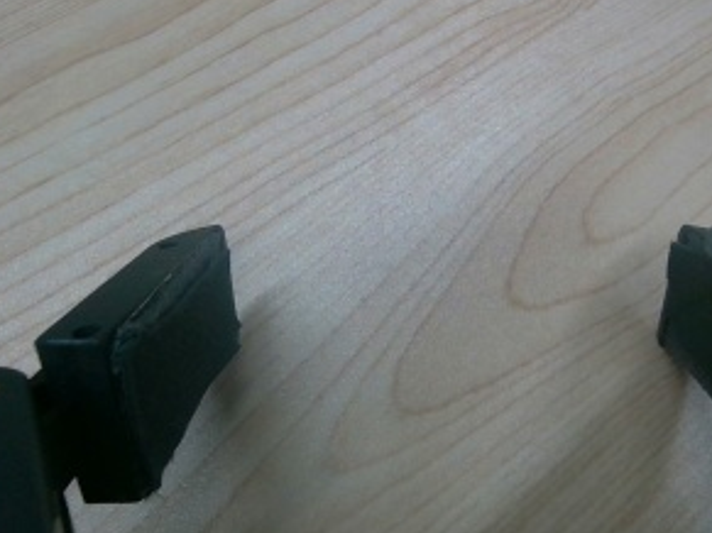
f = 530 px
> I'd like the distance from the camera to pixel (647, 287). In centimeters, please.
9.9 cm.
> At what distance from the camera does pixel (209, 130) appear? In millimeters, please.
124 mm.
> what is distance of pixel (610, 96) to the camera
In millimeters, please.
119 mm.
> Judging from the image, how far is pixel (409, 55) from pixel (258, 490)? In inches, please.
4.0 in.
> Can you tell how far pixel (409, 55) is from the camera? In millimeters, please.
128 mm.
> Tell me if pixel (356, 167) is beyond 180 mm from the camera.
No.
